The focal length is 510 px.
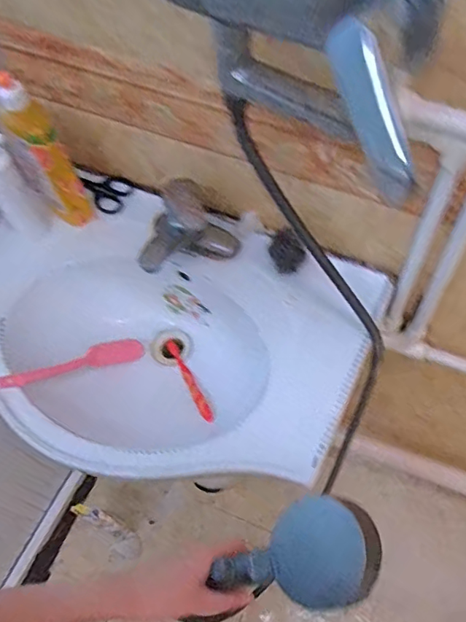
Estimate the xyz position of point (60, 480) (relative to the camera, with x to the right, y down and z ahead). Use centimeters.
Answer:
(-43.3, 43.5, 127.7)

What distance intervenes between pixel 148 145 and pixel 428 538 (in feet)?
3.571

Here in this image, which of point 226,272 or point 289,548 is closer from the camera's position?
point 289,548

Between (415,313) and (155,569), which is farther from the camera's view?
(155,569)

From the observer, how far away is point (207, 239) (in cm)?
73.5

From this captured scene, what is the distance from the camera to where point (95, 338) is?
81.7 centimetres

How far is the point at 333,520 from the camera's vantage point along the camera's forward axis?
36.2 centimetres

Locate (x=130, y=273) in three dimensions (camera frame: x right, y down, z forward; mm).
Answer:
(-159, -52, 835)

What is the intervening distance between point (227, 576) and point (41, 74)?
703mm

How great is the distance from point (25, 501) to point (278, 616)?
67.3 centimetres

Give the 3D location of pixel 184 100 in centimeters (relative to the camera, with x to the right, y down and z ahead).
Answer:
(-5.6, -25.5, 68.2)

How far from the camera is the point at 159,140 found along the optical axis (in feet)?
2.566

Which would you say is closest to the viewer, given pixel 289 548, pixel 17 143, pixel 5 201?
pixel 289 548

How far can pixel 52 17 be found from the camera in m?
0.698

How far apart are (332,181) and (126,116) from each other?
30.9cm

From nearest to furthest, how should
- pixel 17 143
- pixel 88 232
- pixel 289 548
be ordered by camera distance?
1. pixel 289 548
2. pixel 17 143
3. pixel 88 232

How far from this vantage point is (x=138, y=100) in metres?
0.728

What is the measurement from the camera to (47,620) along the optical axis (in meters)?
0.361

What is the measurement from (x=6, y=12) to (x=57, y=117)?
124 millimetres

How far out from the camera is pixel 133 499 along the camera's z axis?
1327mm

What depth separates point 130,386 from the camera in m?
0.752

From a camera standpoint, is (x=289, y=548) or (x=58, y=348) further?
(x=58, y=348)

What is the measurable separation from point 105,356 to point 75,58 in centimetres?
39.5
